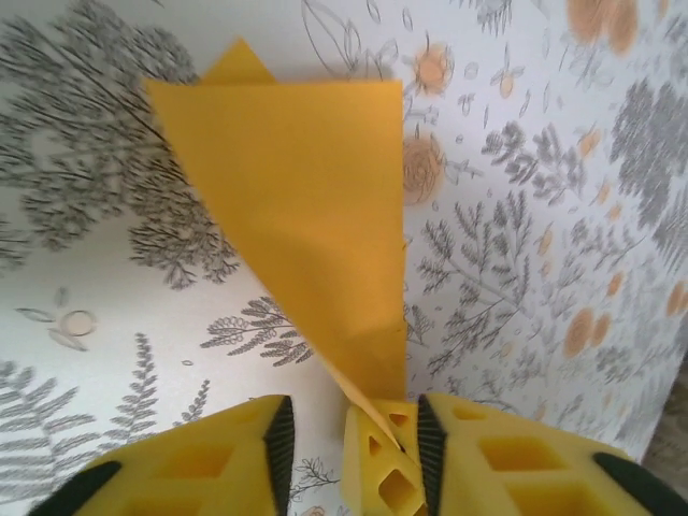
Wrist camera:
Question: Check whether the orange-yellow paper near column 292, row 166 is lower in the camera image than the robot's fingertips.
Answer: no

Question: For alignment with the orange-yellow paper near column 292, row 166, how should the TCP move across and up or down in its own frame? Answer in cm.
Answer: left: 1.9 cm / up: 4.1 cm

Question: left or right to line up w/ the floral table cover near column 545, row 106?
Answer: right

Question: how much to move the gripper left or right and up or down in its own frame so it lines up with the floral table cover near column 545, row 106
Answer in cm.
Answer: right: 9.8 cm / up: 4.9 cm

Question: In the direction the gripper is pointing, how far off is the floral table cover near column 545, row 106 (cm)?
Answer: 15.4 cm

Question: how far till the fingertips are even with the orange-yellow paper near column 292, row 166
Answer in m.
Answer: 0.060 m

